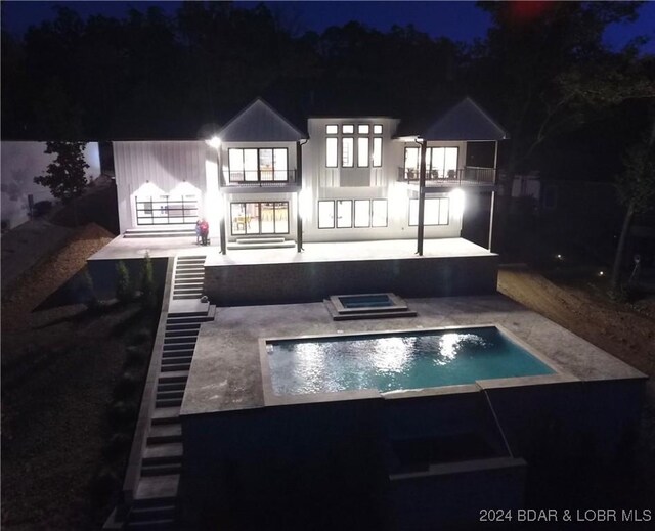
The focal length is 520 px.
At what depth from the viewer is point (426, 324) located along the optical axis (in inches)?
703

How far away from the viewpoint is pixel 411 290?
2106 cm

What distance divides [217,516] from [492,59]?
27.3 m

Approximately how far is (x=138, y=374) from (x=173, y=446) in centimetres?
316

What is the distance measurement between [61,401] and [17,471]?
2.30 meters

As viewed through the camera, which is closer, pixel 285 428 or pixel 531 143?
pixel 285 428

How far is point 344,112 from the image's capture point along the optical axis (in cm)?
2288

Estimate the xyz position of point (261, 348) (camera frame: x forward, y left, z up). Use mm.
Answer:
(15648, 1983, -2491)

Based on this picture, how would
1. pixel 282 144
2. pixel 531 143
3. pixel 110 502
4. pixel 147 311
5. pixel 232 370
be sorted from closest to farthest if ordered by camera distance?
pixel 110 502, pixel 232 370, pixel 147 311, pixel 282 144, pixel 531 143

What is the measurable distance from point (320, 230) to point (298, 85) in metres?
7.29

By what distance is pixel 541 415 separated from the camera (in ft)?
44.3

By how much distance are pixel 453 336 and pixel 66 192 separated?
805 inches

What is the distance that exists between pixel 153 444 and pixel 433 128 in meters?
15.5

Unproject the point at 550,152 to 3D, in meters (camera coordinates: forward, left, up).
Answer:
(36.53, -15.61, 7.90)

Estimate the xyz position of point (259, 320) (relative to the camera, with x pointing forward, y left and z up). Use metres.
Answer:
(18.17, 2.37, -1.93)

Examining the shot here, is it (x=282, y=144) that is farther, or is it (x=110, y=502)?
(x=282, y=144)

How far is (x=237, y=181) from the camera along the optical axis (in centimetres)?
2264

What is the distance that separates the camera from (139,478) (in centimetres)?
1227

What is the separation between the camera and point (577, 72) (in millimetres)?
23828

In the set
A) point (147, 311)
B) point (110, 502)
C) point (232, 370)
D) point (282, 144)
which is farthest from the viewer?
point (282, 144)

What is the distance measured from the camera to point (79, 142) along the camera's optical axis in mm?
26109

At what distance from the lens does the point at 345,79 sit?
27172mm

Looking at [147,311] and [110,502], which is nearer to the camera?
[110,502]
